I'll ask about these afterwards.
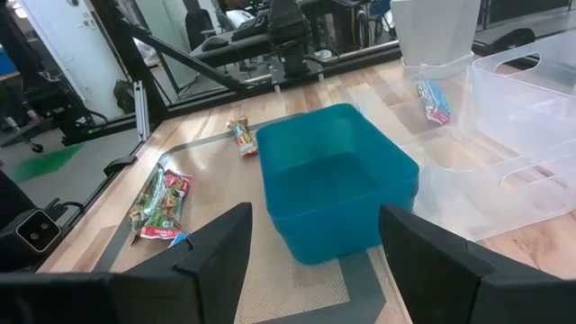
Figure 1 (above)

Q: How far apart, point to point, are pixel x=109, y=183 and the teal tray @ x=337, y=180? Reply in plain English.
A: The straight-line distance between pixel x=109, y=183 and the teal tray @ x=337, y=180 is 41.7 centimeters.
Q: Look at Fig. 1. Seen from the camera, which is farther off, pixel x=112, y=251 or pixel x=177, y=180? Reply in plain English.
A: Between pixel x=112, y=251 and pixel x=177, y=180, the one lying at greater depth is pixel x=177, y=180.
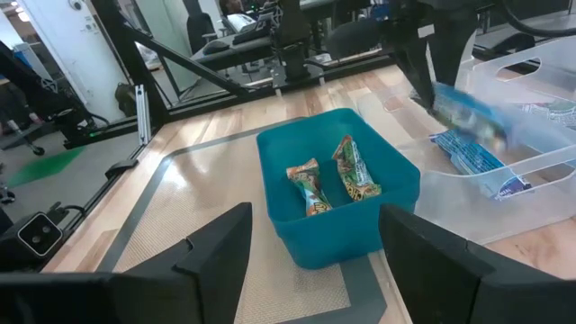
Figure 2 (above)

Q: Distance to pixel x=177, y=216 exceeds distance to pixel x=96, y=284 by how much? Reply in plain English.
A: The range offset of pixel x=177, y=216 beyond pixel x=96, y=284 is 34.8 centimeters.
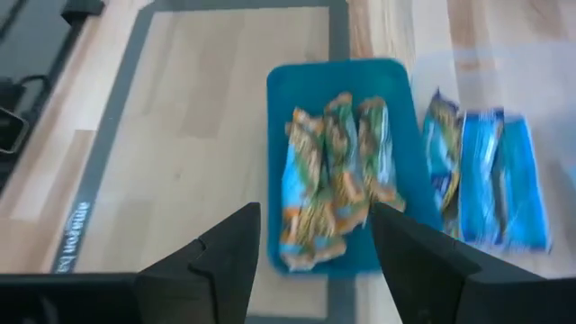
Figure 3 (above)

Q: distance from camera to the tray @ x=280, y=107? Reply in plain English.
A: From the lens, the tray @ x=280, y=107 is about 28.0 centimeters away.
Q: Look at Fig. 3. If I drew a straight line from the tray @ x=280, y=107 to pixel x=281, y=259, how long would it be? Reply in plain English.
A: Taking depth into account, the tray @ x=280, y=107 and pixel x=281, y=259 are 13.8 centimeters apart.
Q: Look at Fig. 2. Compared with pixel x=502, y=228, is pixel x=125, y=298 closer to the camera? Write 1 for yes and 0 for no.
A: 1
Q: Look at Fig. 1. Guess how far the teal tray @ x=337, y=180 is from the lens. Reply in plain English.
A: The camera is separated from the teal tray @ x=337, y=180 by 35.5 centimeters.
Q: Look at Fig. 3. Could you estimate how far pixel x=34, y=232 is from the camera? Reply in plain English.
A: Pixel x=34, y=232 sits 29.9 centimeters from the camera.
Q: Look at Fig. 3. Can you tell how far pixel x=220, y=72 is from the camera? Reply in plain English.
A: The estimated depth of pixel x=220, y=72 from the camera is 36.9 centimeters.
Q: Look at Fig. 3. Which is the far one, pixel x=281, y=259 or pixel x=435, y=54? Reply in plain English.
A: Comparing how far pixel x=281, y=259 and pixel x=435, y=54 are from the camera, the farther is pixel x=435, y=54.
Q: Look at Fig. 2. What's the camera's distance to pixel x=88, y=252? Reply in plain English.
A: The camera sees pixel x=88, y=252 at a depth of 36.7 centimeters.
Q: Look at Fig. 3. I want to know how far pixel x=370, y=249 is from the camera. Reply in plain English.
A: The estimated depth of pixel x=370, y=249 from the camera is 25.7 centimeters.
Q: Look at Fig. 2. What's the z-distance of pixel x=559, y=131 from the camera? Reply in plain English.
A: The distance from the camera to pixel x=559, y=131 is 25.9 centimeters.
